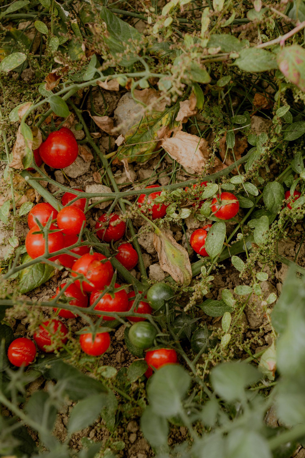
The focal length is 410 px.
the green unripe tomato at (159, 295) grasp width = 2.1 centimeters
straight-line distance the green leaf at (120, 36) to the curled dead leaf at (190, 151) = 10.9 centimeters
breadth of the curled dead leaf at (190, 151) = 2.9 centimeters
